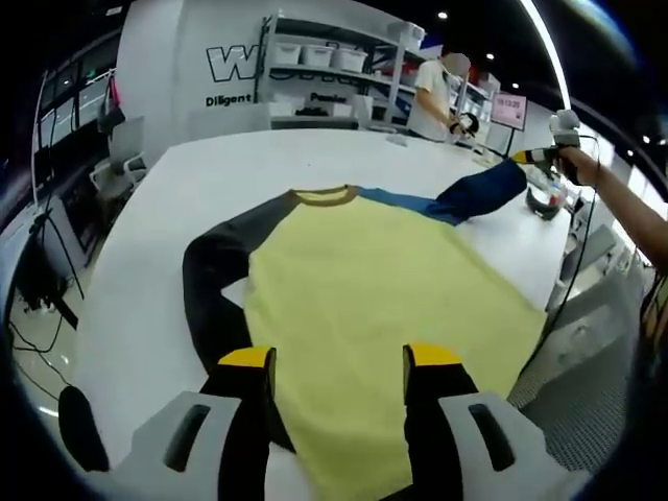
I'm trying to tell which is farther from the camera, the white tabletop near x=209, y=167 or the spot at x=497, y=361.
The white tabletop near x=209, y=167.
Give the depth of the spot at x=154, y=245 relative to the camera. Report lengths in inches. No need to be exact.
10 inches.
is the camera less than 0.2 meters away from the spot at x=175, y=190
Nope.
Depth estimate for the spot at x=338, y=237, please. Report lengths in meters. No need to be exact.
0.31 meters.
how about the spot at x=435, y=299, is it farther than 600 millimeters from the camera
Nope.
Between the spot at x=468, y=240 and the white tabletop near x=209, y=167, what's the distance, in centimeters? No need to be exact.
64 centimeters.
